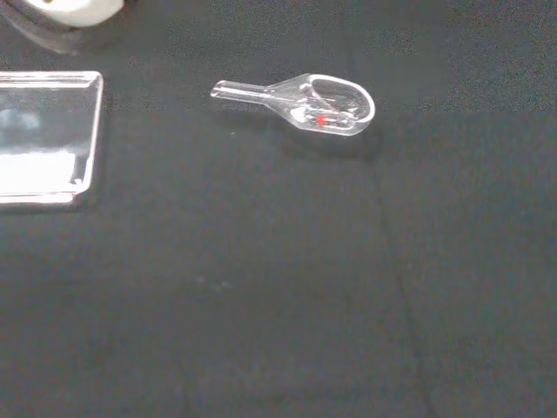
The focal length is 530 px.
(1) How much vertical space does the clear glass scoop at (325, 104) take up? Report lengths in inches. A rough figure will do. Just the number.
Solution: 1
